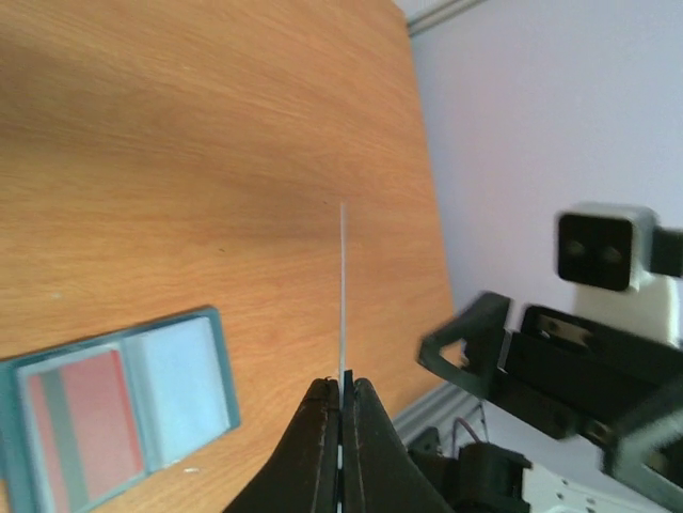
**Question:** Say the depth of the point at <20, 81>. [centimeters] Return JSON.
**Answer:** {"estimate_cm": 27.0}

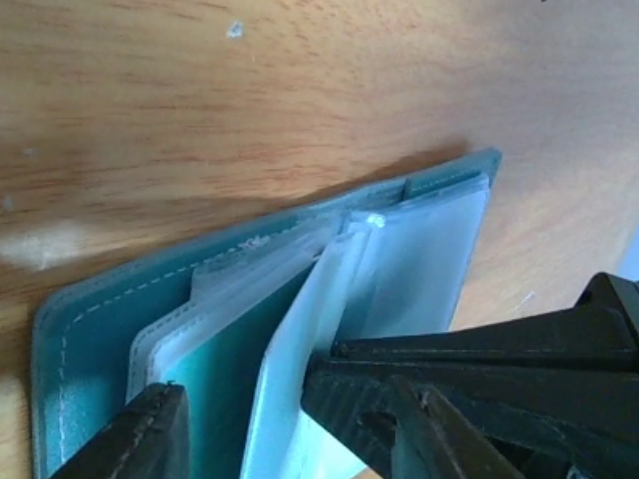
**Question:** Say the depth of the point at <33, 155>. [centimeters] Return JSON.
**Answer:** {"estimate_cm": 8.0}

